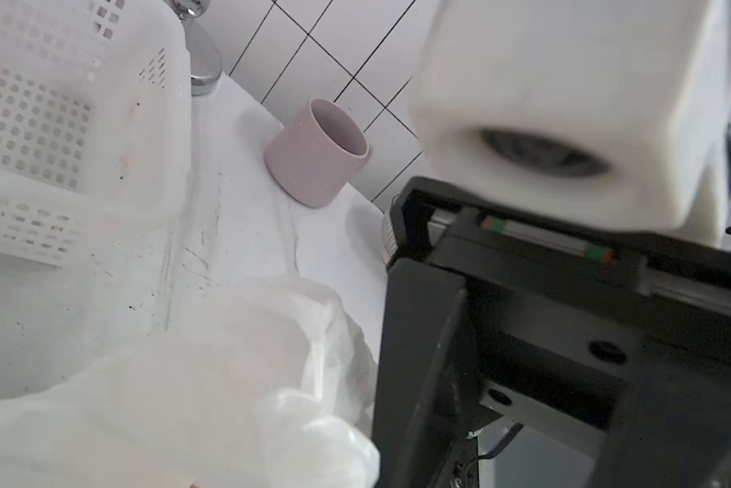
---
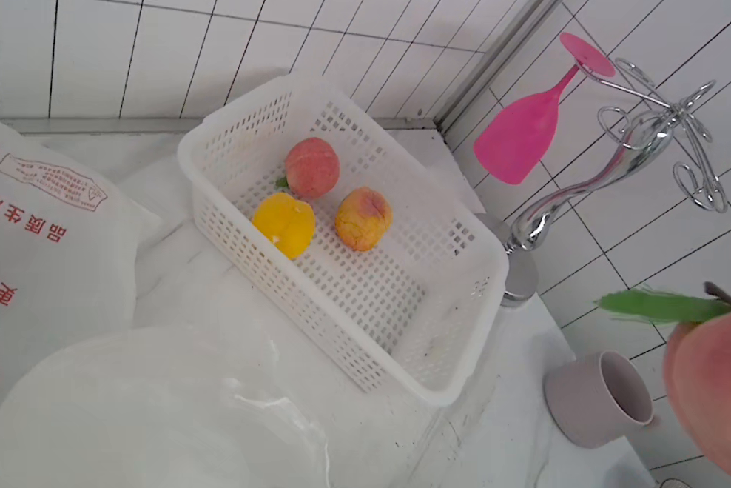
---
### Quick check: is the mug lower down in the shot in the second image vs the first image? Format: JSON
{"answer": "yes"}

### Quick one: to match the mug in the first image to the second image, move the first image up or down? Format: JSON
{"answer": "down"}

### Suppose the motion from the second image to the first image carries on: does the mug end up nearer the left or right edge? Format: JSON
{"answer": "left"}

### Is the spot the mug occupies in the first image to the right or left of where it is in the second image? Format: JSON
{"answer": "left"}

